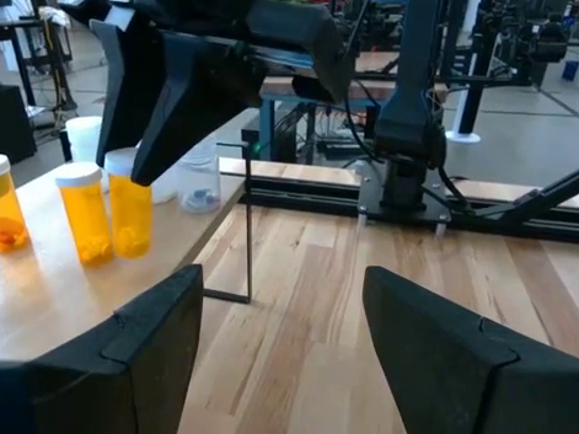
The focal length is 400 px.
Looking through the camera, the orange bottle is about 24.3 centimetres away.
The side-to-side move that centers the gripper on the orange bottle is 8.7 centimetres left.
